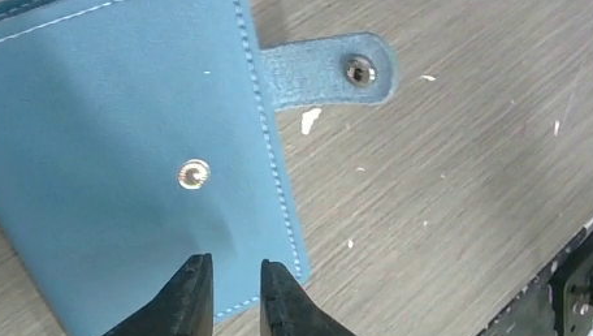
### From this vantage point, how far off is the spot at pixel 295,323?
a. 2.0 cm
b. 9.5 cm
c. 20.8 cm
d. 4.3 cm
b

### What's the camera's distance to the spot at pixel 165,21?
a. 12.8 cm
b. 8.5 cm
a

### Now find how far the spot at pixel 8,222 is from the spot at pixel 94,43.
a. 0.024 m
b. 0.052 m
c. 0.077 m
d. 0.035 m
b

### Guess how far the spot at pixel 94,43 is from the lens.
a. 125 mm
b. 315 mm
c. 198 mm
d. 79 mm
a

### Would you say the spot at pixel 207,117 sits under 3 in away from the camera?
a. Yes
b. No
b

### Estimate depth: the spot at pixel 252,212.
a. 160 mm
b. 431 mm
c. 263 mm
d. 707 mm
a

